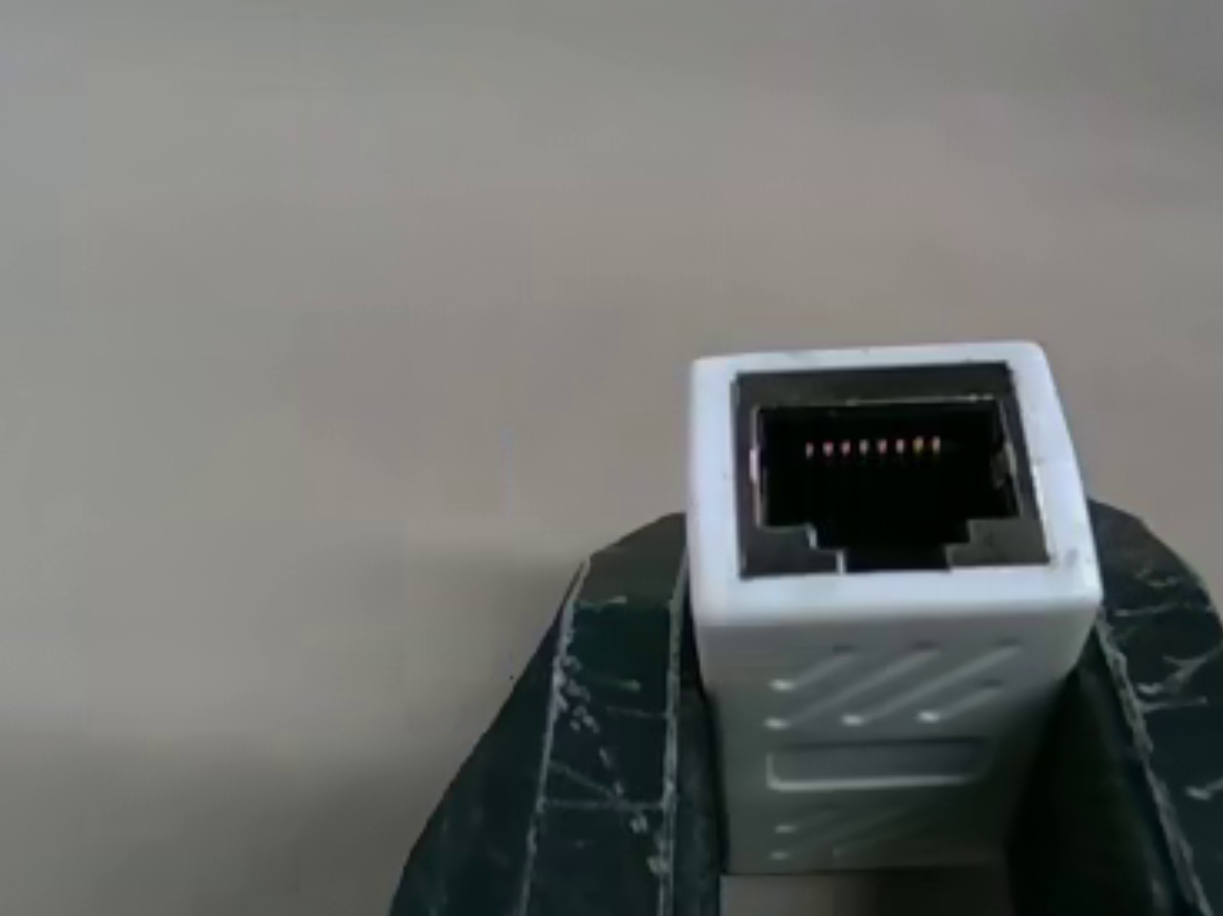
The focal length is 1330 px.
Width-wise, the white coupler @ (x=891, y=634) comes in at 2.1 cm.
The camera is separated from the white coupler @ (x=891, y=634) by 7.0 cm.
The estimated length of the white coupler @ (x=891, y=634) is 3.4 cm.
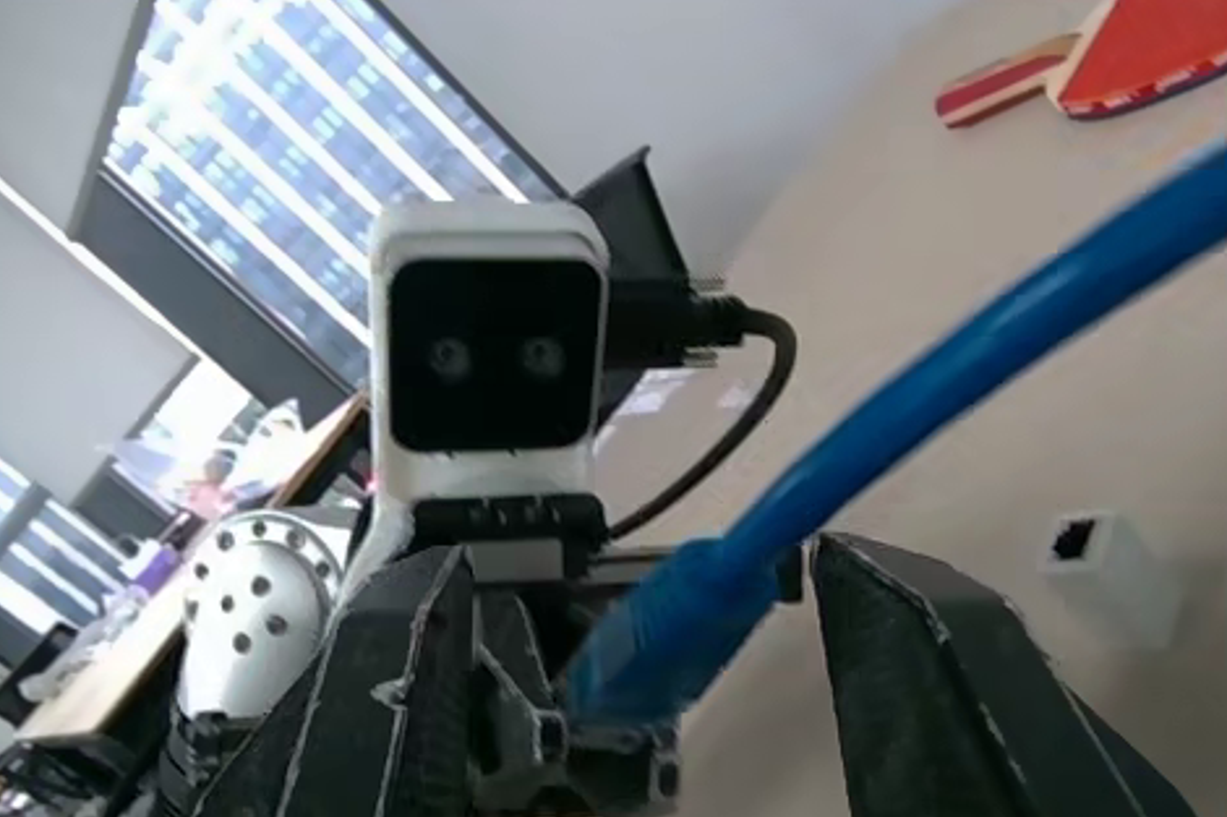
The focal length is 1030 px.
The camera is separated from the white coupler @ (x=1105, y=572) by 25.0 cm.
